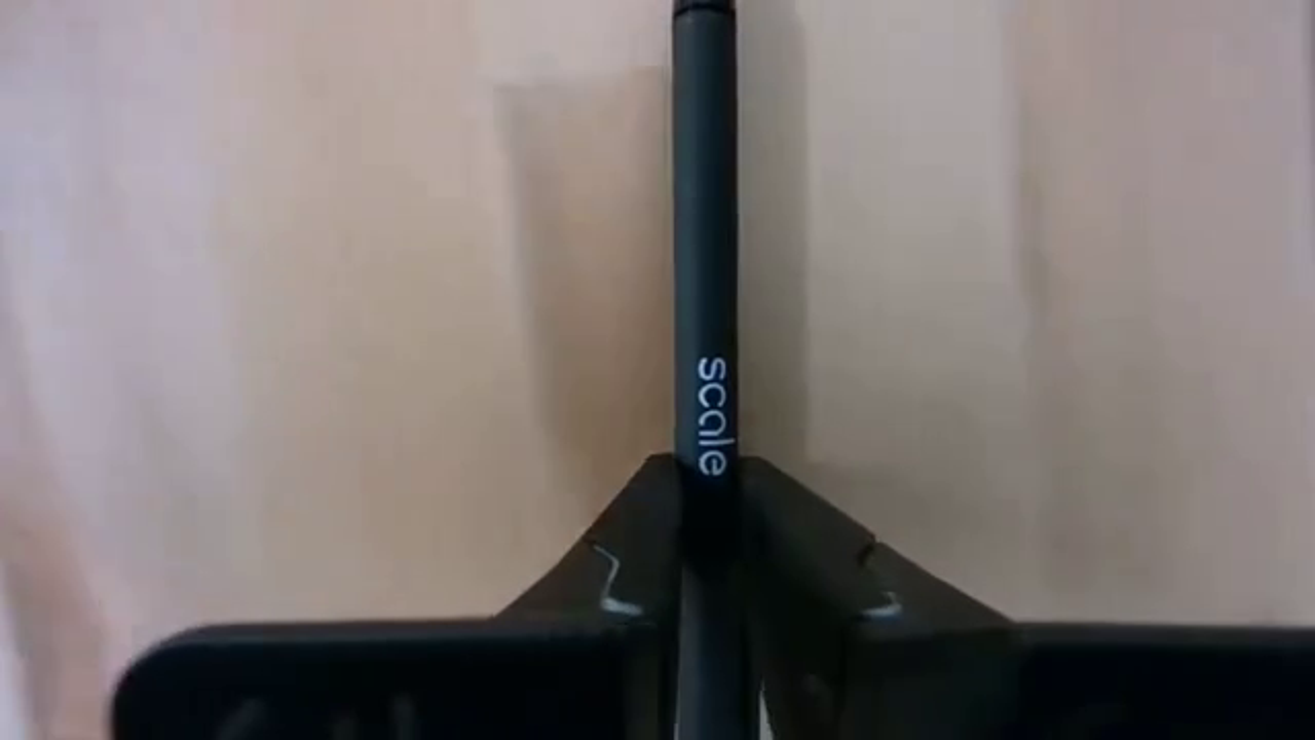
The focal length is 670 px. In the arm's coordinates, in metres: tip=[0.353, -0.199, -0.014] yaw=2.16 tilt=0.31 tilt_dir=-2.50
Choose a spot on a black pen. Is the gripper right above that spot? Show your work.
Black pen: pixel (705, 245)
Spot straight below the gripper: (723, 491)
Error right in the picture ≈ -0.003 m
Error up in the picture ≈ 0.038 m
Picture right, in the arm's axes = (cos(yaw), sin(yaw)) = (cos(2.16), sin(2.16)) = (-0.556, 0.831)
Picture up, in the arm's axes = (-sin(yaw), cos(yaw)) = (-0.831, -0.556)
Move = error right × picture right + error up × picture up = -0.003 × (-0.556, 0.831) + 0.038 × (-0.831, -0.556) = (-0.030, -0.024) m
Goal = tip + move = (0.353, -0.199) + (-0.030, -0.024) = (0.323, -0.223) m
Distance to move = √((-0.030)² + (-0.024)²) = 0.038 m
Lined up (within 0.02 m)? 0.038 ≥ 0.02, so no
